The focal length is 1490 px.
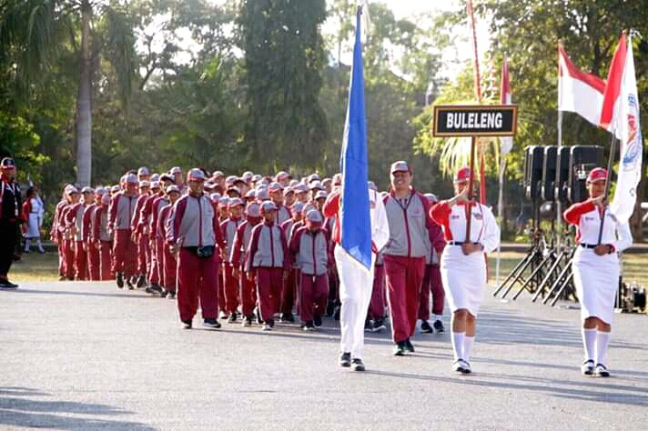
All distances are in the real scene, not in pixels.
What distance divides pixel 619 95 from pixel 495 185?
5973 cm

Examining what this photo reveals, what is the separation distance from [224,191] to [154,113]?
41.5 m

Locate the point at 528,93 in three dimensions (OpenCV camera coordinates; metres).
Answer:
(7.01, -4.20, 51.16)

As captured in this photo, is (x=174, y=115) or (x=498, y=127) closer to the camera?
(x=498, y=127)

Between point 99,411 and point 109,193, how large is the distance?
17.6 m

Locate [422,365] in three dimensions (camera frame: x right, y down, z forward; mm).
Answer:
(970, 1470, 14633)

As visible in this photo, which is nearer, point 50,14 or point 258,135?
point 50,14

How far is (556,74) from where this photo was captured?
5078cm

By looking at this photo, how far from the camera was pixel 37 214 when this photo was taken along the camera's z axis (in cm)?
4238

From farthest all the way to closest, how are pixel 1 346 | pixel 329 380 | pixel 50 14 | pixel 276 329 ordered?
pixel 50 14 > pixel 276 329 > pixel 1 346 > pixel 329 380

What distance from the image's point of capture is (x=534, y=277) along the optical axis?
85.9 feet

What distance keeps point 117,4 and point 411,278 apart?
30.5 m

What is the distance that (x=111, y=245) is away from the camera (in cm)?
2866

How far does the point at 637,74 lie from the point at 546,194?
2633 centimetres

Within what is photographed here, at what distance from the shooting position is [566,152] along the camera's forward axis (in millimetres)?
25344

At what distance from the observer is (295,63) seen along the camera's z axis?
198 feet

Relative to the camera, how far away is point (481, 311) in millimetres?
22875

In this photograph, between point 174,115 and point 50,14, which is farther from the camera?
point 174,115

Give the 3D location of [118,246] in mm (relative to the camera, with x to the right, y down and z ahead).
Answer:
(-3611, 552, 26219)

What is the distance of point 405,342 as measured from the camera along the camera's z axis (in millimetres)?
15500

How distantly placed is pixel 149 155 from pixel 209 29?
10.3m

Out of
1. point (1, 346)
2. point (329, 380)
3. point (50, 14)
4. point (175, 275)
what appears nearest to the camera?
point (329, 380)

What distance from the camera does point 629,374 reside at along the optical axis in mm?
14250
